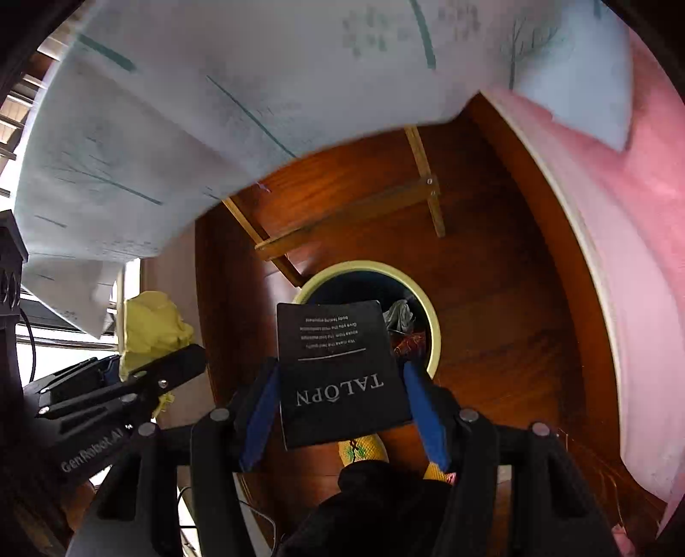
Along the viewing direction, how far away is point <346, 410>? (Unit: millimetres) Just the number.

109

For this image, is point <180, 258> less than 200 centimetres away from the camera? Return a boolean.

True

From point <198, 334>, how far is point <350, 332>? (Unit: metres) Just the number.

0.723

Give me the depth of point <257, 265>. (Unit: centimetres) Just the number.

77.5

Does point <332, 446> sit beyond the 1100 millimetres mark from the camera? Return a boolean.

False

